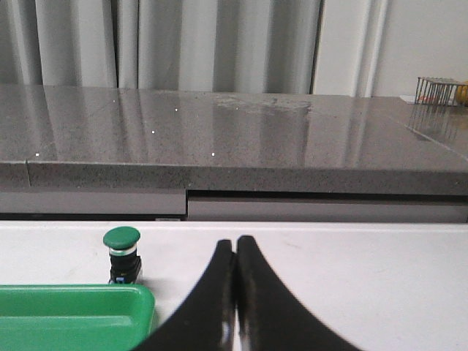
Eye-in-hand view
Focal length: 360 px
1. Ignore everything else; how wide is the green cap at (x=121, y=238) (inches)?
Maybe 1.5 inches.
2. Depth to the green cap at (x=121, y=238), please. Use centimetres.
About 39.3 centimetres.
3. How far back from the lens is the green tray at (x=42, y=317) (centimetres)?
38.4 centimetres, roughly.
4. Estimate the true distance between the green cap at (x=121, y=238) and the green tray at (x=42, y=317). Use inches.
I'd say 4.5 inches.
